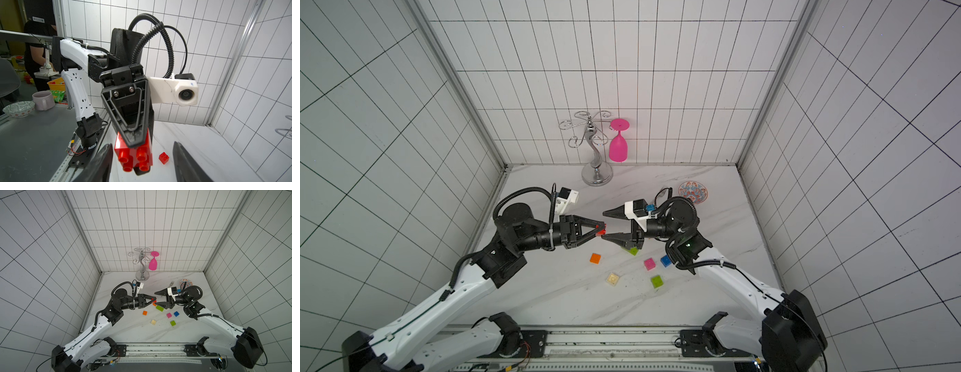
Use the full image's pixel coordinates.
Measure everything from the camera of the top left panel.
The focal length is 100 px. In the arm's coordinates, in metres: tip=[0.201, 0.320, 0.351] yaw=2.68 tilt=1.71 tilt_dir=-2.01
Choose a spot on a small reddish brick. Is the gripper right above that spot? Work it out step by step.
Small reddish brick: pixel (163, 158)
Going straight down, the gripper lands at: (142, 148)
Gap right in the image ≈ 0.149 m
Gap up in the image ≈ 0.269 m, ignoring height (the point only appears below the landing spot because of the viewpoint)
Image right, in the arm's axes = (cos(yaw), sin(yaw)) = (cos(2.68), sin(2.68)) = (-0.895, 0.445)
Image up, in the arm's axes = (-sin(yaw), cos(yaw)) = (-0.445, -0.895)
Move = gap right · image right + gap up · image up = 0.149 · (-0.895, 0.445) + 0.269 · (-0.445, -0.895) = (-0.253, -0.174) m
Goal = tip + move = (0.201, 0.320) + (-0.253, -0.174) = (-0.052, 0.146) m
Length of the move = √((-0.253)² + (-0.174)²) = 0.307 m
Lined up (within 0.02 m)? 0.307 ≥ 0.02, so no
